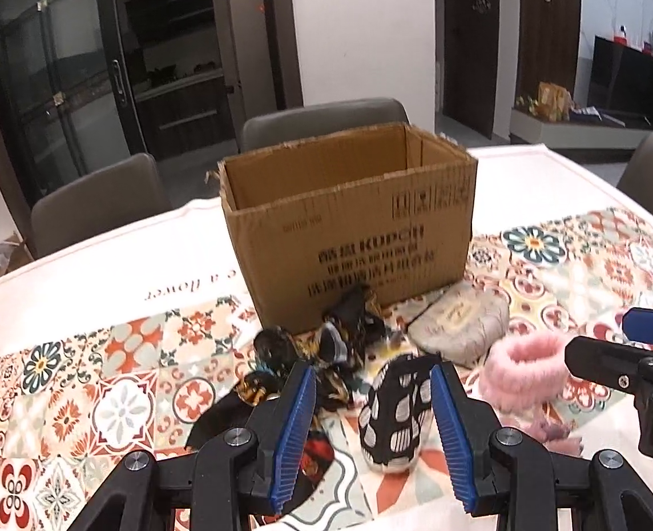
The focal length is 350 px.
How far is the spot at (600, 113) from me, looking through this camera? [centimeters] 211 cm.
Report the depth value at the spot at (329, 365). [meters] 0.28 m.
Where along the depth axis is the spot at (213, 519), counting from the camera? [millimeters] 54 mm.
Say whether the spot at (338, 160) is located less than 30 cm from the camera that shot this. No.
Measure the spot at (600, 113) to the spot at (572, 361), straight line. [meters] 3.27 m.
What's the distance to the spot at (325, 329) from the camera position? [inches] 11 in.
